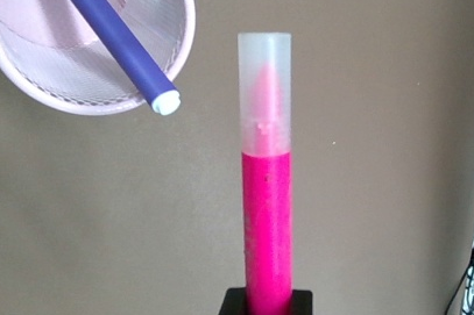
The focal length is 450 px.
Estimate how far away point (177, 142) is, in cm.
37.0
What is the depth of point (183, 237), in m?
0.42
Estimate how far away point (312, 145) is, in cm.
46.8
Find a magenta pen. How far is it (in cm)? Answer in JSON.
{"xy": [266, 245], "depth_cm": 13.6}
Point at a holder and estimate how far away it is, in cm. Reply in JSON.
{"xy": [25, 70], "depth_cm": 20.6}
